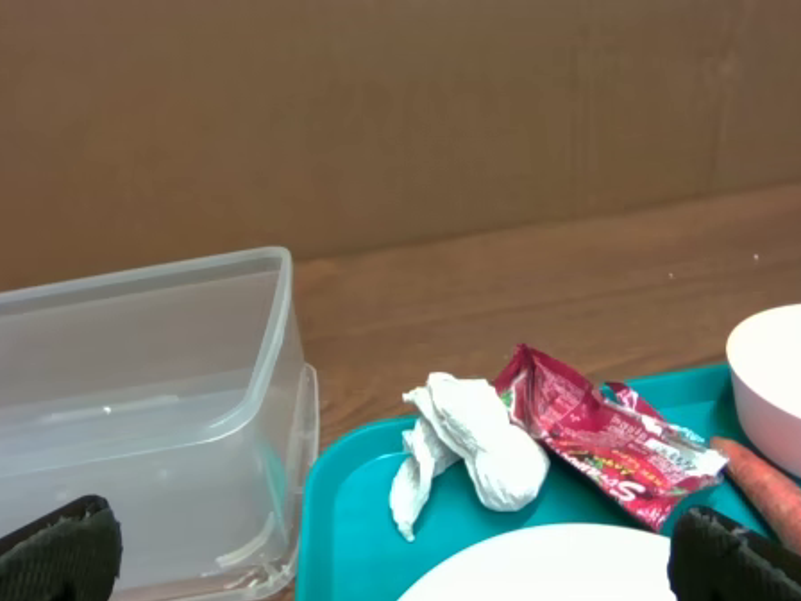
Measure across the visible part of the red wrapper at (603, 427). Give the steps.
Real span ≈ 11.7 cm
Endpoints: (513, 357), (689, 494)
Apparent span = √((689 - 513)² + (494 - 357)²) = 223 px
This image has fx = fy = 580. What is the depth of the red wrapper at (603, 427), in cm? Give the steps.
Distance = focal length · real span / apparent span = 580 · 11.7 / 223 = 30.4 cm
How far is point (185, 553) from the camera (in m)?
0.263
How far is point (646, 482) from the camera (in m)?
0.264
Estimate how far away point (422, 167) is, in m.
0.585
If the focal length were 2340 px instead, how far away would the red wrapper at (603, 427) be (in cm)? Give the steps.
Distance = focal length · real span / apparent span = 2340 · 11.7 / 223 = 122.8 cm
